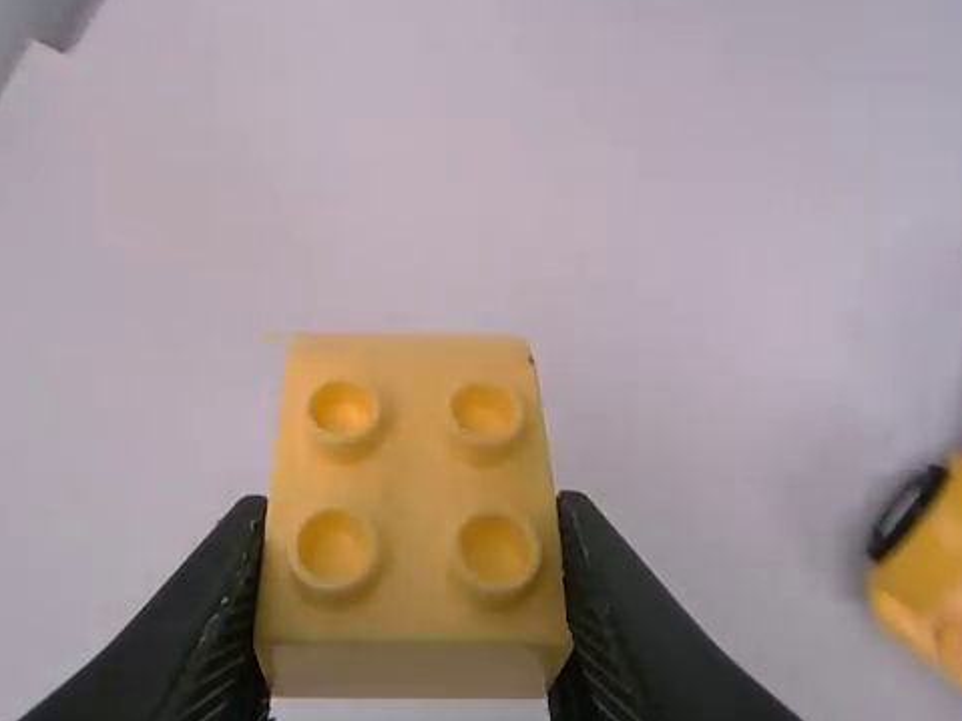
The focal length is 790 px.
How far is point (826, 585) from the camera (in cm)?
19.1
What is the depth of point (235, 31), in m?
0.317
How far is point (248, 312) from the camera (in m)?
0.280
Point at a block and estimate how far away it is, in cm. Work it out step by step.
Pixel: (410, 567)
Endpoints: (268, 517), (555, 517)
Apparent span = 555 - 268 = 287 px
Real span ≈ 3.2 cm
Distance from the camera = focal length × real span / apparent span = 790 × 3.2 / 287 = 8.8 cm
